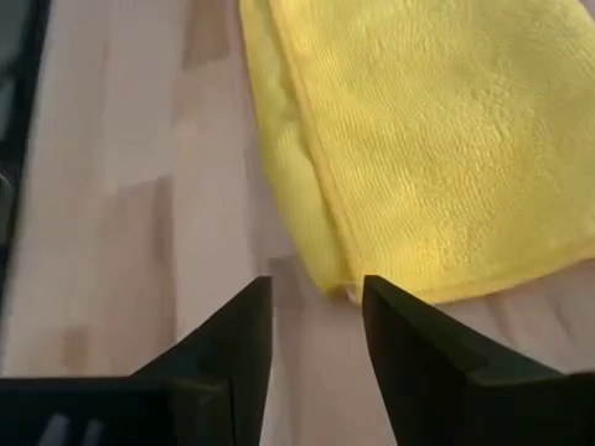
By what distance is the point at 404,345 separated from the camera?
0.078m

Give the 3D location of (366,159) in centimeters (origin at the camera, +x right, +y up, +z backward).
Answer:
(3.1, 2.9, -18.6)

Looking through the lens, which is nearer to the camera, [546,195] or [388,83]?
[546,195]

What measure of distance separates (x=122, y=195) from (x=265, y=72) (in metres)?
0.102

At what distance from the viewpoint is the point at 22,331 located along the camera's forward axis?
186 mm

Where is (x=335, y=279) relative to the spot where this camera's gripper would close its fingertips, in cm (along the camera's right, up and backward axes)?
(0.9, -0.4, -5.6)

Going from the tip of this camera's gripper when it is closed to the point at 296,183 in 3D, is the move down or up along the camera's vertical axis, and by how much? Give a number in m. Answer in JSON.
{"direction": "up", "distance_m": 0.037}

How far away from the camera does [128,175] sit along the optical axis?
0.211m

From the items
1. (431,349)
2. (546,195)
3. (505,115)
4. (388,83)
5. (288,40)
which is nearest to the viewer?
(431,349)

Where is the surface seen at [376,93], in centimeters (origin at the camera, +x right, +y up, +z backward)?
(3.8, 6.4, -19.9)

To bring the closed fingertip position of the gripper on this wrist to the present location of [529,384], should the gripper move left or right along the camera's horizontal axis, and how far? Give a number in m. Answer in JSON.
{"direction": "right", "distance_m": 0.020}

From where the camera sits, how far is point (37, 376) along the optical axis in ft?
0.595

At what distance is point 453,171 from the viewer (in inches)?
6.83

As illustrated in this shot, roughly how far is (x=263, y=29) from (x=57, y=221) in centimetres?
15.8

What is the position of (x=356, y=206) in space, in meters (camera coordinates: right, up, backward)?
(0.025, 0.007, -0.178)

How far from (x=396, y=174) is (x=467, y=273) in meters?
0.053

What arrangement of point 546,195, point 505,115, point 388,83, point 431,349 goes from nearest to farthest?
point 431,349 → point 546,195 → point 505,115 → point 388,83

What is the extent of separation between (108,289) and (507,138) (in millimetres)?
189

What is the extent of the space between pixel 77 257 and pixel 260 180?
100 mm

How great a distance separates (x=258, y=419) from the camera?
8.2cm

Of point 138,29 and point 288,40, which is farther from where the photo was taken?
point 138,29

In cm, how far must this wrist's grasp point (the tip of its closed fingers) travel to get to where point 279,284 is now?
6.3

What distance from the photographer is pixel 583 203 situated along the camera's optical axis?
145 millimetres

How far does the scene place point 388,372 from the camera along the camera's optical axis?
0.286ft

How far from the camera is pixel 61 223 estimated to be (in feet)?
0.678

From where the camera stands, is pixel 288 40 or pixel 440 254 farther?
pixel 288 40

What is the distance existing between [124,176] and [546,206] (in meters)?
0.194
